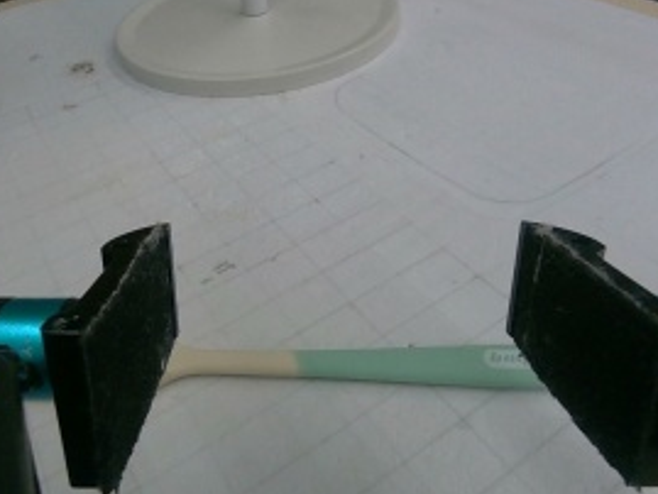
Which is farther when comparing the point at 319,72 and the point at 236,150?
the point at 319,72

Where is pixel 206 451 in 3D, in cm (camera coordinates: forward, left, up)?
(16.6, 3.9, -6.4)

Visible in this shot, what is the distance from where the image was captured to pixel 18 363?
2.60 inches

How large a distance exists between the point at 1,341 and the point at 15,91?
1.136ft

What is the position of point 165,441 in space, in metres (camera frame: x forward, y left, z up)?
(0.168, 0.053, -0.063)

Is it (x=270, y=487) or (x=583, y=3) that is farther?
(x=583, y=3)

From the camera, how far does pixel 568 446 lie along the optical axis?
164 millimetres

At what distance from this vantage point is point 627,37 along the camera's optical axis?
348 millimetres

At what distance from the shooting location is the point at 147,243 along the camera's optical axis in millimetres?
91

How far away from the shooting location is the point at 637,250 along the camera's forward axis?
218 millimetres

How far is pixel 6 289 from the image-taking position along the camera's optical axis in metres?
0.217

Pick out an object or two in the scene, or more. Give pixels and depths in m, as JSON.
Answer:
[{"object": "handle", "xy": [358, 363], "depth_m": 0.180}]

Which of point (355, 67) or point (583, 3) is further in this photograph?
point (583, 3)

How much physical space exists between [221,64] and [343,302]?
0.200 meters

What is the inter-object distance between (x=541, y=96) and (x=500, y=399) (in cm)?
19.5

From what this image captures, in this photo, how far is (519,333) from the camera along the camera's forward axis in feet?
0.345

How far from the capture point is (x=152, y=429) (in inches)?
6.75

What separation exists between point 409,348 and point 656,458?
115mm
